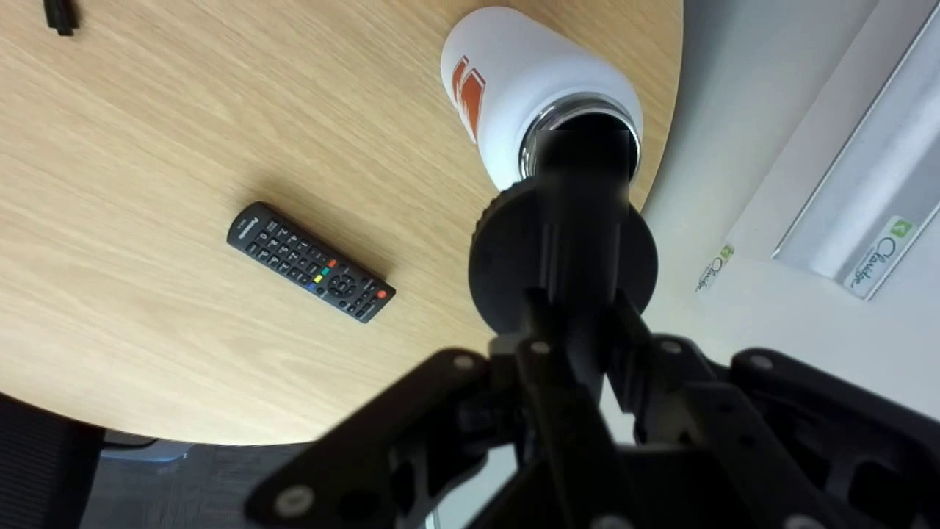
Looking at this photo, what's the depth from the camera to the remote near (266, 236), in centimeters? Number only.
47.1
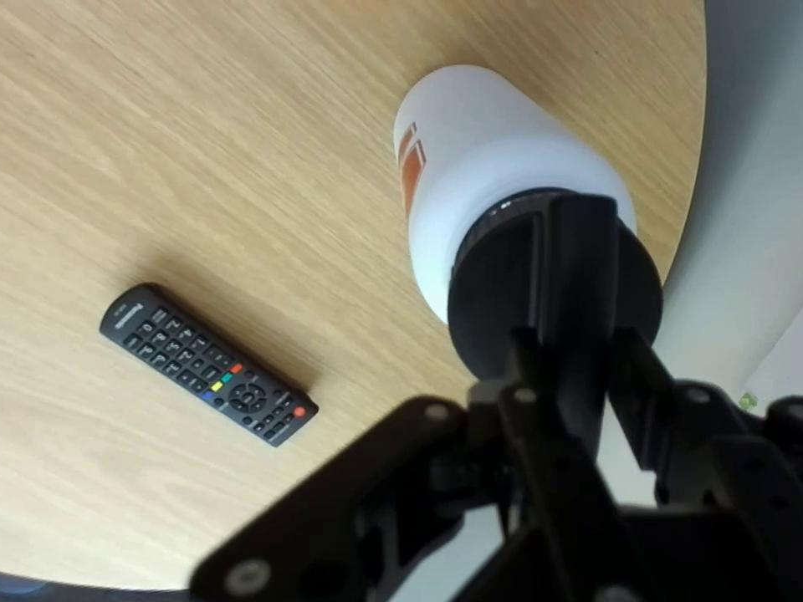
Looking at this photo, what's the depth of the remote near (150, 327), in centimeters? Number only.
41.3
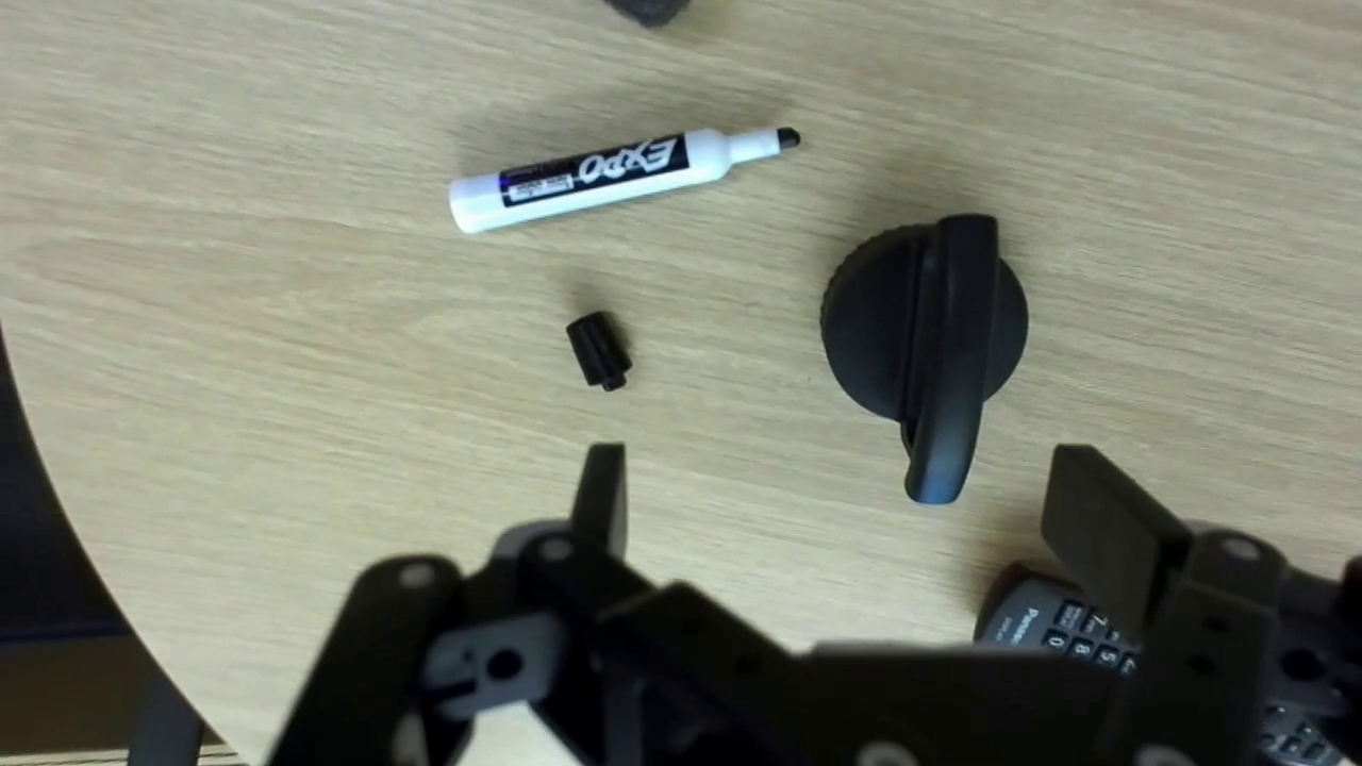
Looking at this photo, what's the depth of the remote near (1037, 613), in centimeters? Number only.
29.7
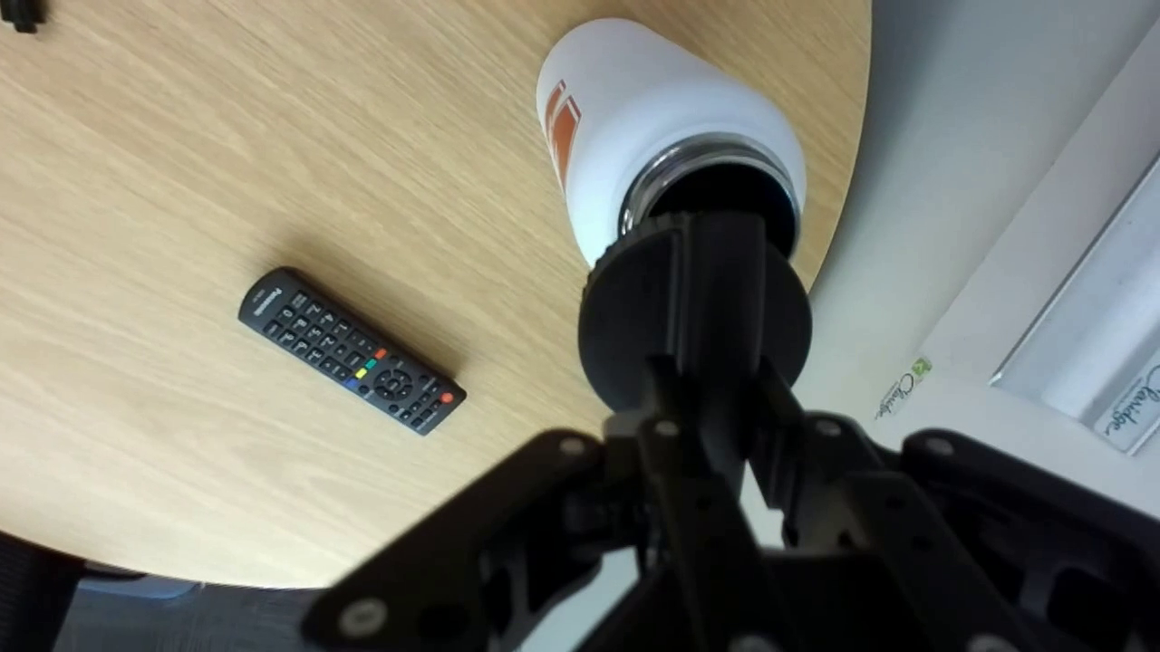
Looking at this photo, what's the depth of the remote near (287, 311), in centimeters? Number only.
42.8
